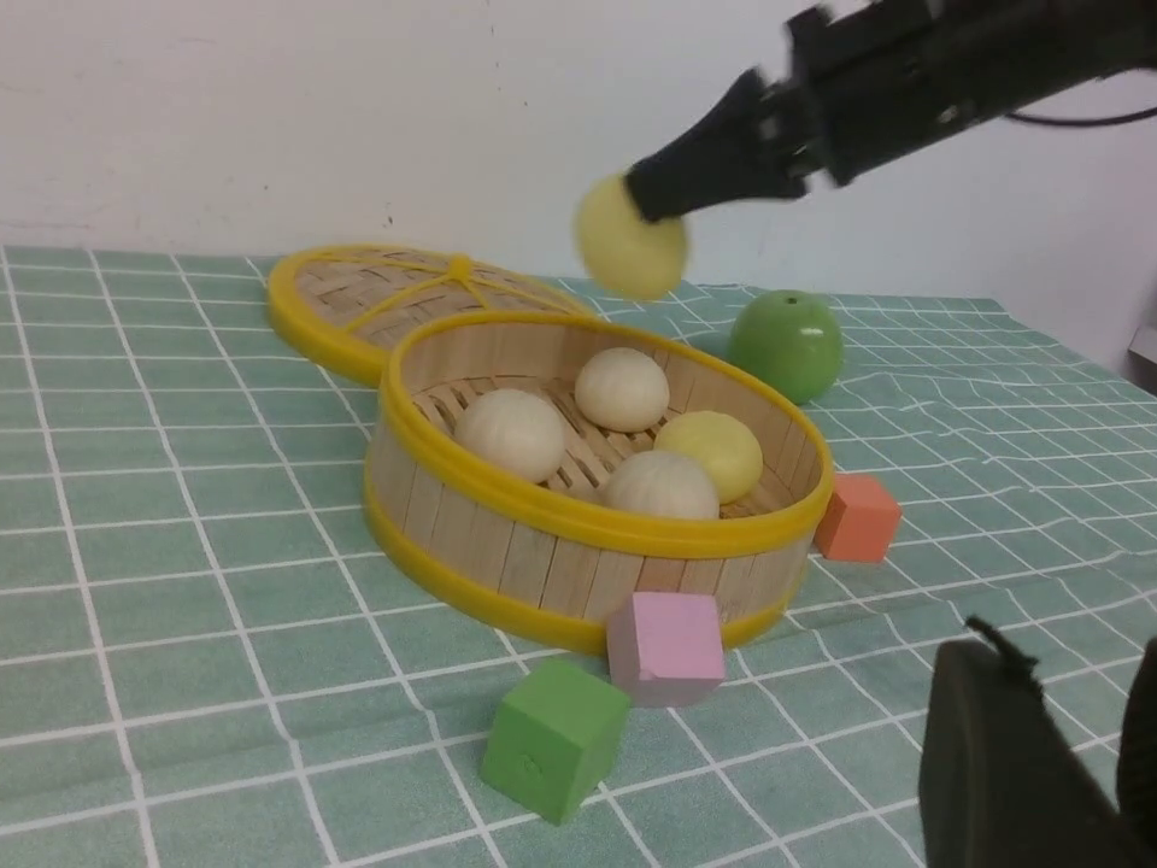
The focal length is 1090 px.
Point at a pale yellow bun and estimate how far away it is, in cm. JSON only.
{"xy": [630, 252], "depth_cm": 51.1}
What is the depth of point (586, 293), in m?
0.838
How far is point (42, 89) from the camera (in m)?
0.621
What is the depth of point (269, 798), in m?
0.330
